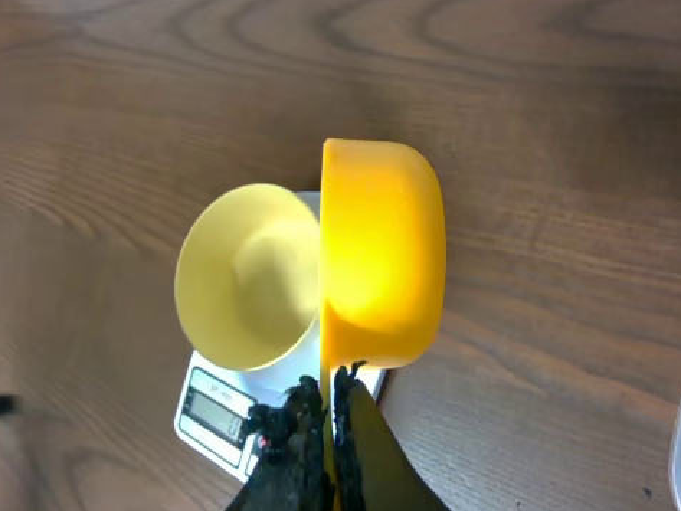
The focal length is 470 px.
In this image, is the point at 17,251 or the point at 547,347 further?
the point at 17,251

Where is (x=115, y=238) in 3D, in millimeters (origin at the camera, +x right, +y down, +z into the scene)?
(-235, -18, 474)

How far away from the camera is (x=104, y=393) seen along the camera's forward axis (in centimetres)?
43.5

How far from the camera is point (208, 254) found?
0.33m

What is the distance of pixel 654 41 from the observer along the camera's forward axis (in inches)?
11.74

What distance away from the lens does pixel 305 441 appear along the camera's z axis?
0.07m

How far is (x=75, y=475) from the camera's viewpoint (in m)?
0.43

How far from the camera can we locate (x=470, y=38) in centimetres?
35.1

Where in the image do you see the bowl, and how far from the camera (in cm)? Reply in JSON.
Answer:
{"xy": [248, 278], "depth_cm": 34.3}

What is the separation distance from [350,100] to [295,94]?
5.7 cm

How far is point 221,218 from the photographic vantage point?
322mm

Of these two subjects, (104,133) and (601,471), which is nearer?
(601,471)

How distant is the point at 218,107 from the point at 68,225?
23.0cm

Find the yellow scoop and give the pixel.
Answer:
[385,249]

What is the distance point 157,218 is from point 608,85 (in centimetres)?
38.9

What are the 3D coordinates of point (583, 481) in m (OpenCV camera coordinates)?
(0.135, 0.126, 0.267)

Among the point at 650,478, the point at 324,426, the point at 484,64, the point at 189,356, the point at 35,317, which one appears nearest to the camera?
the point at 324,426

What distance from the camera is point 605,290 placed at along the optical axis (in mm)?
282

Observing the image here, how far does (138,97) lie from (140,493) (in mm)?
402
